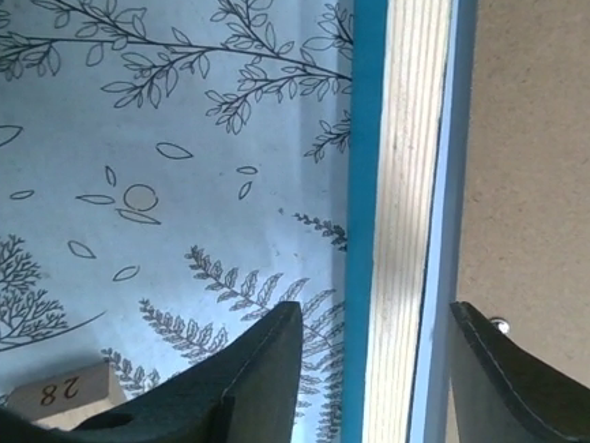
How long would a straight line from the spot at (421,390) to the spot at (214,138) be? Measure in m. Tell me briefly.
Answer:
Around 0.116 metres.
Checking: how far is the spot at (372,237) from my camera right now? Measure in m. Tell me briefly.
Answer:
Roughly 0.149 metres.
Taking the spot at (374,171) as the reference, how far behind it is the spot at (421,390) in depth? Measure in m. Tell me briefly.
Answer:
About 0.059 metres further away.
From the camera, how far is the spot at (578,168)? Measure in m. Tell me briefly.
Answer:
It's roughly 0.171 metres from the lens.
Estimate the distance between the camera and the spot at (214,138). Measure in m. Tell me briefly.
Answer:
I'd estimate 0.143 metres.
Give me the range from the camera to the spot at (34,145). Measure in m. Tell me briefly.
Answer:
Estimated at 0.135 metres.
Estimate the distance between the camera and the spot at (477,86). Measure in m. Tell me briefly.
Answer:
Roughly 0.151 metres from the viewpoint.
